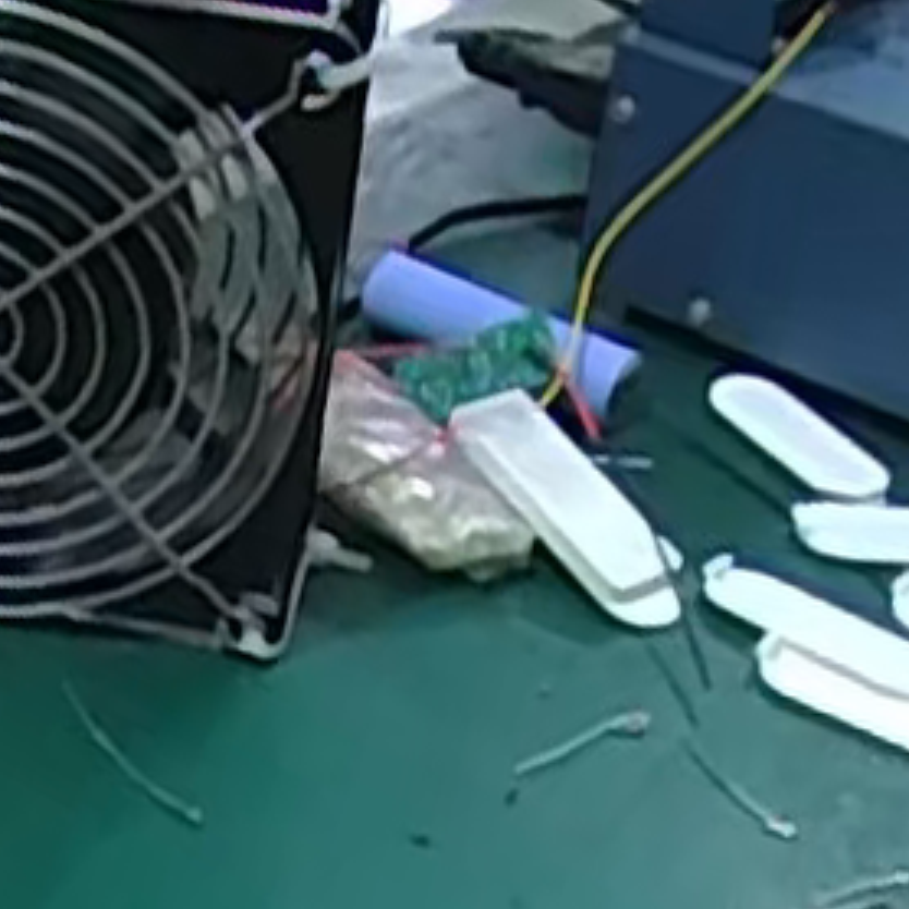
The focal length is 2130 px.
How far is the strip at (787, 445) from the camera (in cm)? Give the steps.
Opposite edges: (716, 377), (879, 499)
Actual size: about 4.6 cm
Apparent size = sqrt((879 - 716)^2 + (499 - 377)^2) = 204 px
Depth = focal length * actual size / apparent size = 2130 * 4.6 / 204 = 48.0 cm
